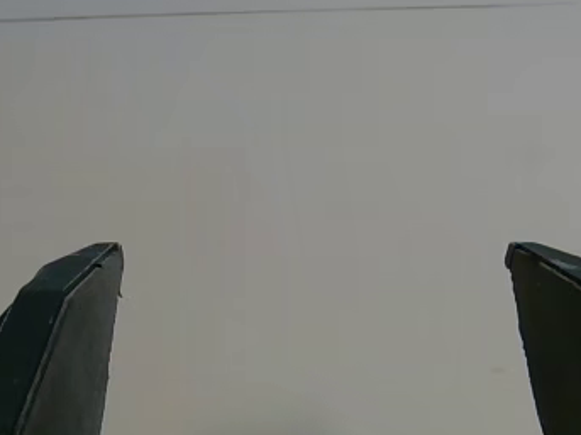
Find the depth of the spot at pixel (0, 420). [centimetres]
Approx. 7.4 centimetres

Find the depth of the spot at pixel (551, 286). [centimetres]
Approx. 10.9 centimetres

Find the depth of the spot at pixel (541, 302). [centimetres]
Approx. 11.2 centimetres

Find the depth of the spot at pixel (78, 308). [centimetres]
Approx. 9.8 centimetres

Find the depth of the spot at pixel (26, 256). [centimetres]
Approx. 24.5 centimetres

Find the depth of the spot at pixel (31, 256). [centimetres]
Approx. 24.5 centimetres

